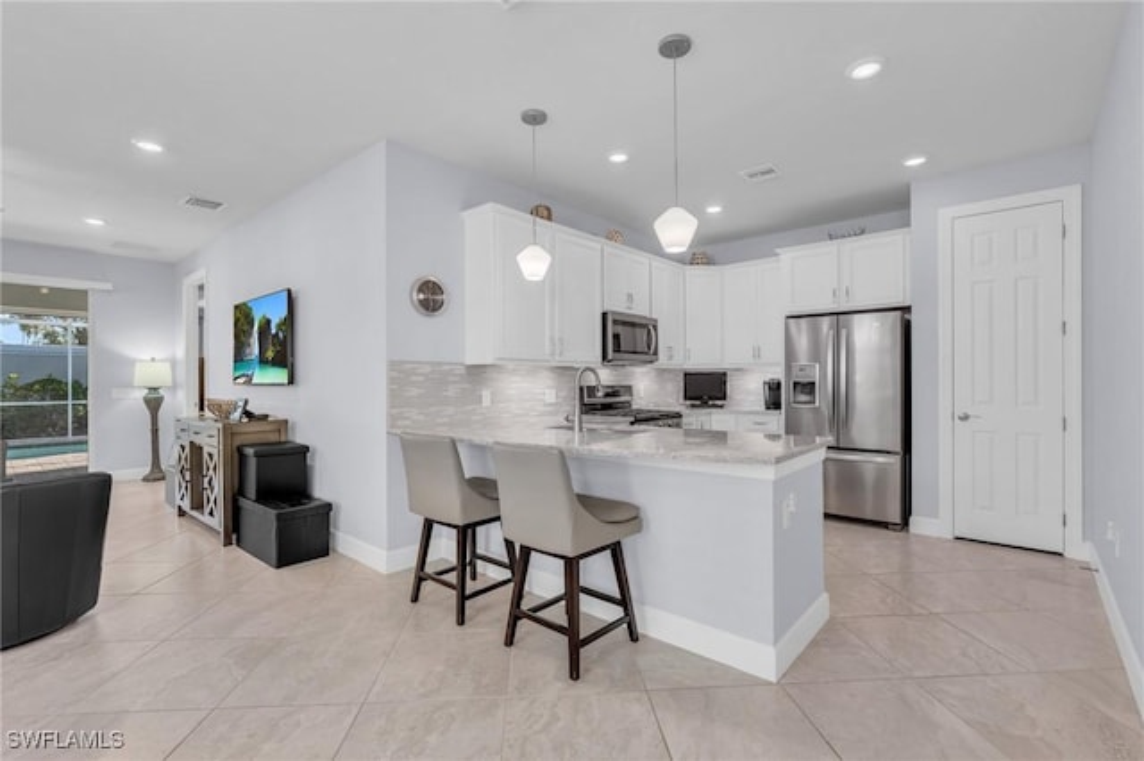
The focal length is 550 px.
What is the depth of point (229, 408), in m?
4.453
